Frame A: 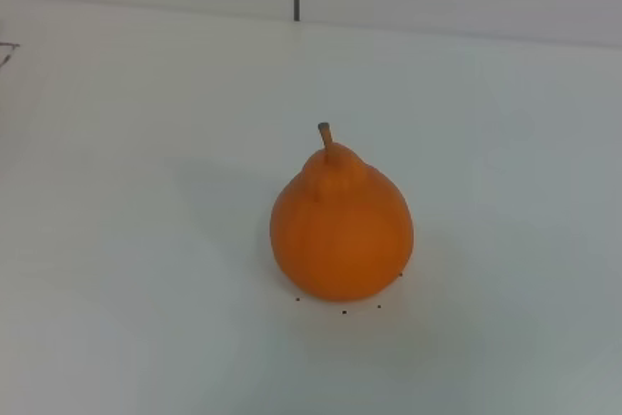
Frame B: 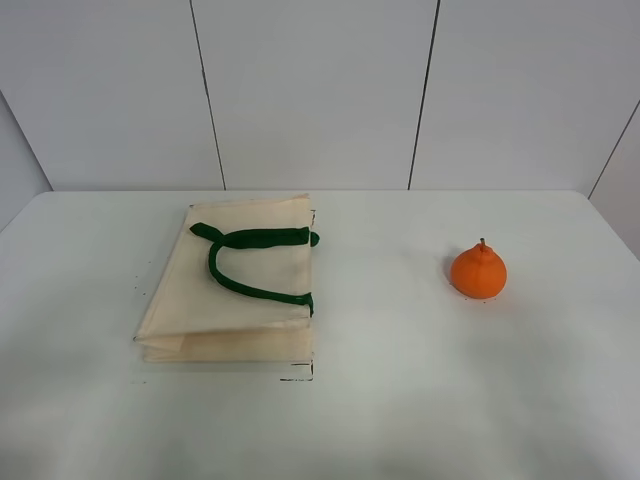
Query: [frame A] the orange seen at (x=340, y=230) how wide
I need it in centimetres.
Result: about 7.5cm
